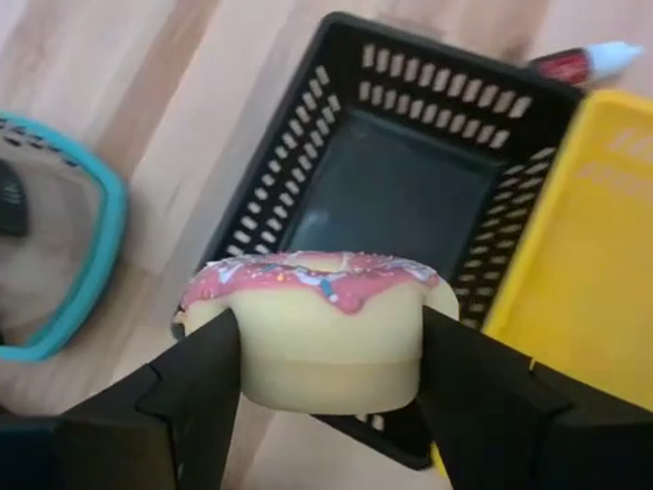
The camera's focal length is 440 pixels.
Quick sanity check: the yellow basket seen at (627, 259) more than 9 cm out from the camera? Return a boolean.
True

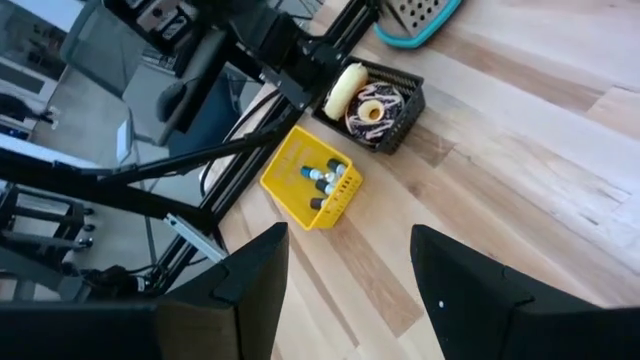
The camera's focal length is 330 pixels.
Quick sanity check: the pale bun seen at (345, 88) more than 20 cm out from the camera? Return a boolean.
True

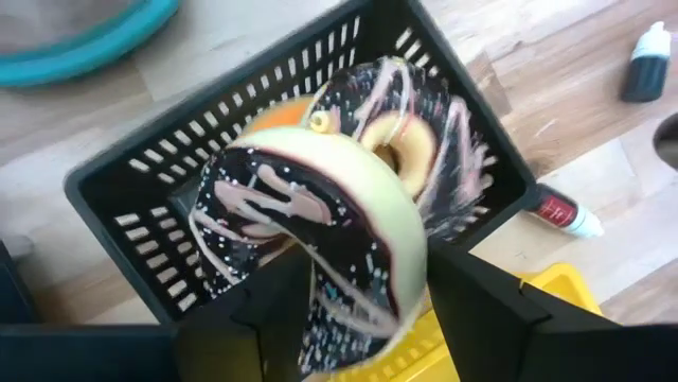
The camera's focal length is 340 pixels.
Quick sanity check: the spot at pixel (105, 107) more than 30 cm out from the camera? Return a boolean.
False

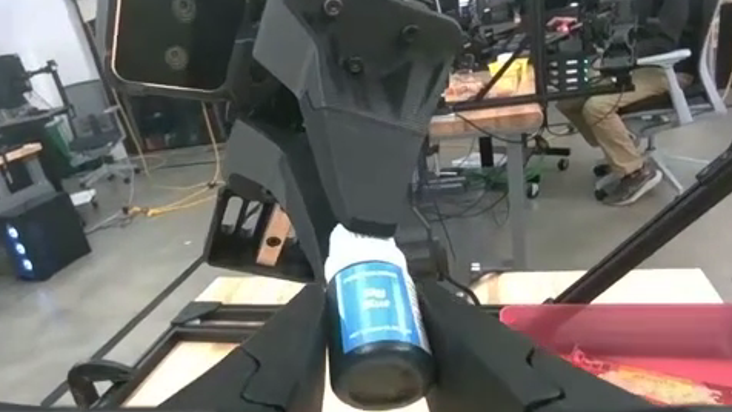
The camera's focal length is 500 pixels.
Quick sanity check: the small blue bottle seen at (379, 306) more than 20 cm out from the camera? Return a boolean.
False

